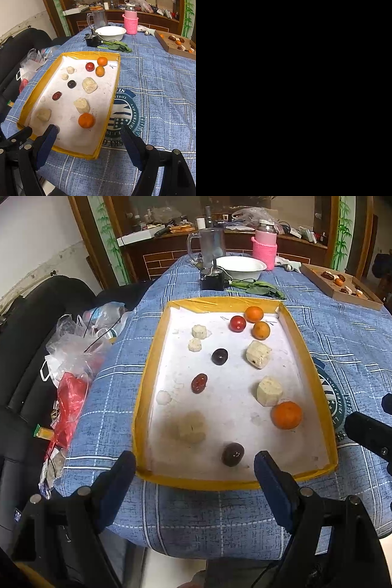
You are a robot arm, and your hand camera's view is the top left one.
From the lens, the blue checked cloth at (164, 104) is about 24.0 centimeters away.
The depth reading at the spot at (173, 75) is 29.2 centimeters.
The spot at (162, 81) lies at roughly 28.5 centimeters from the camera.
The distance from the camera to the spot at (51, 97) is 29.7 centimeters.
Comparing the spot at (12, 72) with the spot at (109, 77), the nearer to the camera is the spot at (109, 77).
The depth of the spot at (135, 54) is 36.4 centimeters.
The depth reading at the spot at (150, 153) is 6.7 centimeters.
